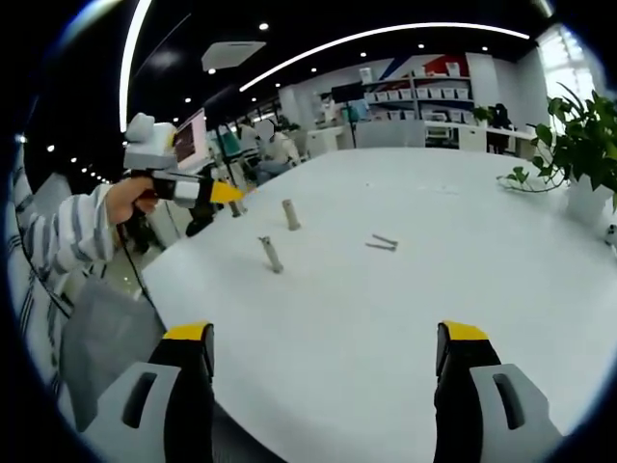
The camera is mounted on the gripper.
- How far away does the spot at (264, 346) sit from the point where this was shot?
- 211 mm or so.
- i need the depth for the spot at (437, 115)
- The spot at (437, 115) sits about 3506 mm away.
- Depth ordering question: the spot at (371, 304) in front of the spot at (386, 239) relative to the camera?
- yes
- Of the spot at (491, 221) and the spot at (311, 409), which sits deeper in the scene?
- The spot at (491, 221), I'd say.
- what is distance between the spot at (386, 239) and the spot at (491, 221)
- Approximately 231 mm.
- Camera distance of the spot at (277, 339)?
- The camera is 218 mm from the spot at (277, 339).
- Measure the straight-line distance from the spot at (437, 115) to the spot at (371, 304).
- Around 5069 mm, point to point.
